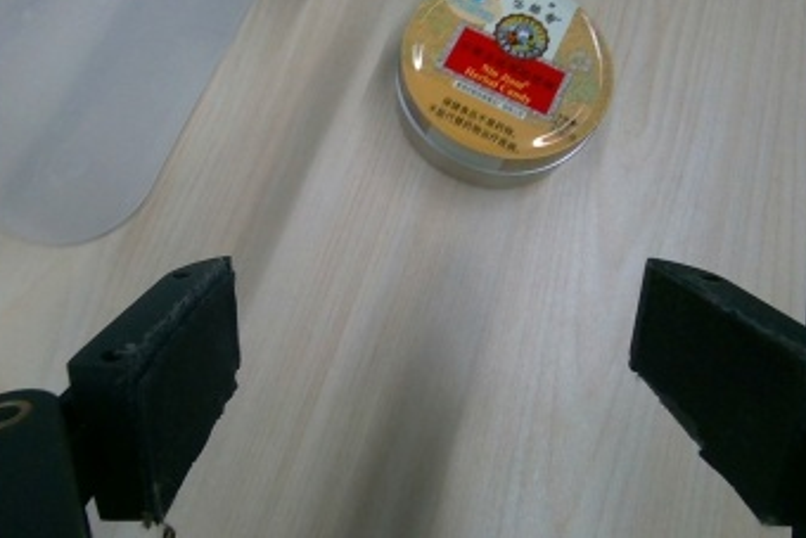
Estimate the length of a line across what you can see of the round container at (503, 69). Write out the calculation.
Actual size ≈ 7.1 cm
Opposite edges: (414, 138), (583, 17)
Size in pixels = √((583 − 414)² + (138 − 17)²) = 208 px
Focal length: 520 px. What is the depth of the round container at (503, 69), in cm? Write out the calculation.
Depth = focal length × actual size / size in pixels = 520 × 7.1 / 208 = 17.8 cm
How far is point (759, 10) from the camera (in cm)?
21.1
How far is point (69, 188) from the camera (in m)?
0.17
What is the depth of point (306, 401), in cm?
15.5
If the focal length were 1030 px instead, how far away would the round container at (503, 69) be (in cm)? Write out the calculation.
Depth = focal length × actual size / size in pixels = 1030 × 7.1 / 208 = 35.2 cm
